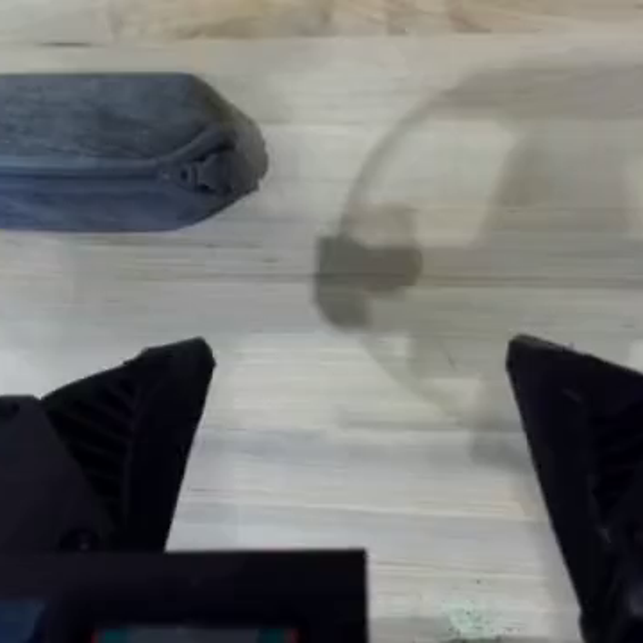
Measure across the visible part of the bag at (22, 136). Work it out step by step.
Actual size ≈ 8.0 cm
Edges: (22, 74), (22, 229)
Size in pixels = 229 - 74 = 155 px
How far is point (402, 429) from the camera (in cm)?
39.5
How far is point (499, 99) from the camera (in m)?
0.350
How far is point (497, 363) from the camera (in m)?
0.380
